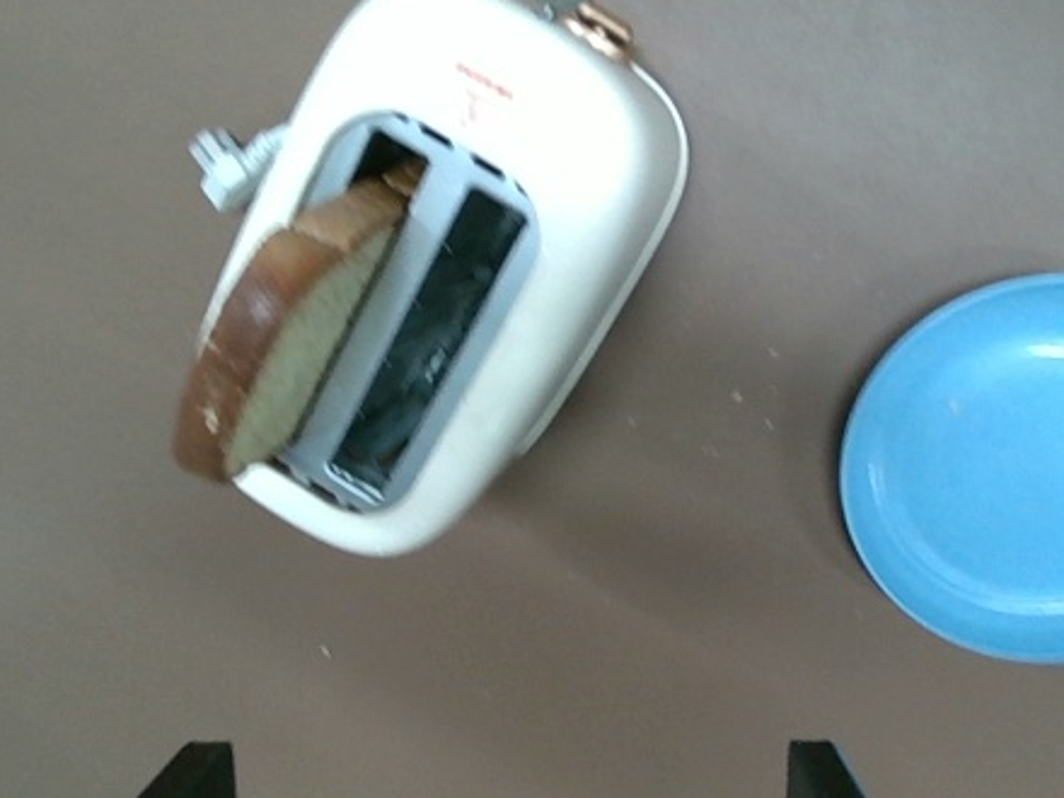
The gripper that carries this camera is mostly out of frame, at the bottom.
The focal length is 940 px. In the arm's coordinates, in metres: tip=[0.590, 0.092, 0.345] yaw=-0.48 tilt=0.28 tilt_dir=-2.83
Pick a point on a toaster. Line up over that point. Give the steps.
Toaster: at (547, 148)
Where the gripper would land: (685, 337)
Offset right in the image: about -0.036 m
Offset up in the image: about 0.101 m
Image right, in the arm's axes = (cos(yaw), sin(yaw)) = (cos(-0.48), sin(-0.48)) = (0.887, -0.462)
Image up, in the arm's axes = (-sin(yaw), cos(yaw)) = (0.462, 0.887)
Move = offset right * image right + offset up * image up = -0.036 * (0.887, -0.462) + 0.101 * (0.462, 0.887) = (0.015, 0.106) m
Target = tip + move = (0.590, 0.092) + (0.015, 0.106) = (0.605, 0.198) m
Length of the move = sqrt(0.015^2 + 0.106^2) = 0.107 m
Already lined up (within 0.02 m)? 0.107 >= 0.02, so no
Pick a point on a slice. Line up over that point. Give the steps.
Slice: at (284, 322)
Where the gripper would land: (685, 337)
Offset right in the image: about -0.104 m
Offset up in the image: about 0.052 m
Image right, in the arm's axes = (cos(yaw), sin(yaw)) = (cos(-0.48), sin(-0.48)) = (0.887, -0.462)
Image up, in the arm's axes = (-sin(yaw), cos(yaw)) = (0.462, 0.887)
Move = offset right * image right + offset up * image up = -0.104 * (0.887, -0.462) + 0.052 * (0.462, 0.887) = (-0.068, 0.094) m
Target = tip + move = (0.590, 0.092) + (-0.068, 0.094) = (0.522, 0.186) m
Length of the move = sqrt((-0.068)^2 + 0.094^2) = 0.116 m
Already lined up (within 0.02 m)? 0.116 >= 0.02, so no
